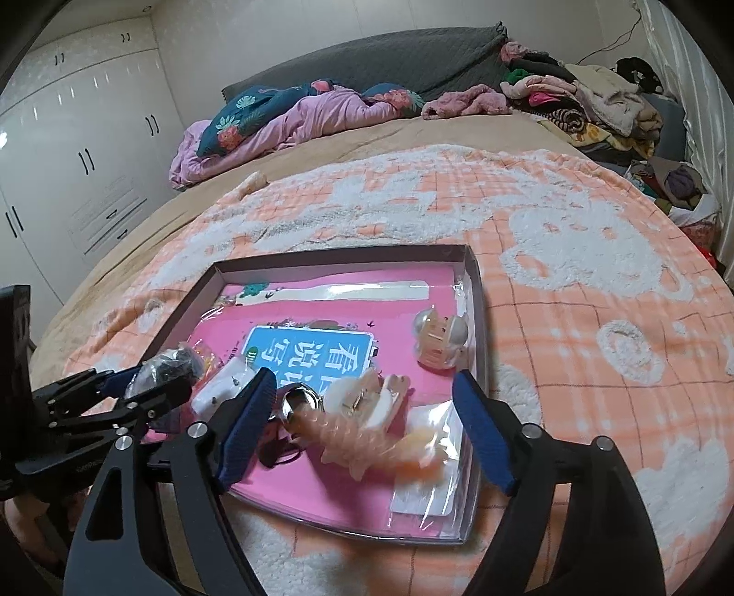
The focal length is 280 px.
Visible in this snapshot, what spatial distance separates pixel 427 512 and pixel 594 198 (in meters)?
0.48

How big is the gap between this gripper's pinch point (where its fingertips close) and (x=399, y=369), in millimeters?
77

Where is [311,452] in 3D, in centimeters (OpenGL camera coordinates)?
(-3.6, -10.1, -16.6)

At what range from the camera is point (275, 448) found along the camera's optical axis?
17.0cm

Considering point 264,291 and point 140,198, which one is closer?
point 264,291

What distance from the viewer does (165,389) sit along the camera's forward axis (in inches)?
5.62

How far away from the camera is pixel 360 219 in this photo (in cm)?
39.4

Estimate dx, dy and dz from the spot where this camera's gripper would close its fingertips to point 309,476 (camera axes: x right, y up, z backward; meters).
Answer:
(-0.037, -0.076, -0.025)

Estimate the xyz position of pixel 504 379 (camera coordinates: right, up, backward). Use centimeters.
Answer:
(9.6, -5.3, -17.1)

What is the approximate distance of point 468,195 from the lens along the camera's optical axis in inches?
15.52

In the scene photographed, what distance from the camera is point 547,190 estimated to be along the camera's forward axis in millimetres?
366

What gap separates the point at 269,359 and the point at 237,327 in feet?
0.23

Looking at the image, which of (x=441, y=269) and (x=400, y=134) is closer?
(x=441, y=269)

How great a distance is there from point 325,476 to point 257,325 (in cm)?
16.5

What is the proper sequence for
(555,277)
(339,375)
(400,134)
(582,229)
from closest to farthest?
(339,375), (555,277), (582,229), (400,134)

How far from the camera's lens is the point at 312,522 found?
0.10 meters

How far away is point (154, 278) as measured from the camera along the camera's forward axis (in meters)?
0.45

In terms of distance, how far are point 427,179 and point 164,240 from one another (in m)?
0.73

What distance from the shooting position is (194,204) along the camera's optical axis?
2.959ft

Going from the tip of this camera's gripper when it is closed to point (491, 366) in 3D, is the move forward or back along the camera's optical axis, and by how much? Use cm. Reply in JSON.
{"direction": "forward", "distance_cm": 5.3}

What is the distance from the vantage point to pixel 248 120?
114.4cm

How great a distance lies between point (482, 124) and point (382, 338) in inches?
39.69

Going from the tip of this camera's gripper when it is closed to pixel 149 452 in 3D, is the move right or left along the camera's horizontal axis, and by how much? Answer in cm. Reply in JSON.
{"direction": "left", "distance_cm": 7.1}

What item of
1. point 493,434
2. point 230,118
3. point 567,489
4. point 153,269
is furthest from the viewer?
point 230,118

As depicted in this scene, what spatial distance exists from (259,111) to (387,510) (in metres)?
1.62

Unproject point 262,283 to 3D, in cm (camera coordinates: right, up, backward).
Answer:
(-12.3, 2.2, -32.4)

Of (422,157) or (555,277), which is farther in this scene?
(422,157)
